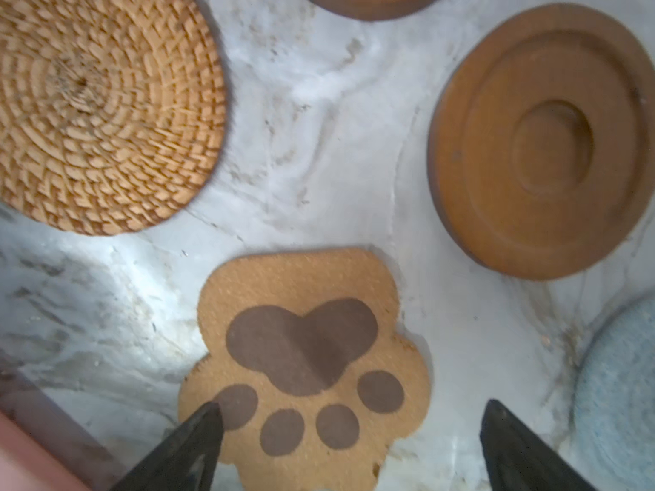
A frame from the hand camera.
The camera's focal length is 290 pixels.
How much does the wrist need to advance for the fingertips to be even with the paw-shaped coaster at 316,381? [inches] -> 1.3 in
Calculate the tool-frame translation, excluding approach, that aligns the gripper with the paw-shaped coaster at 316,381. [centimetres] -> 1.7 cm to the left; 2.2 cm down
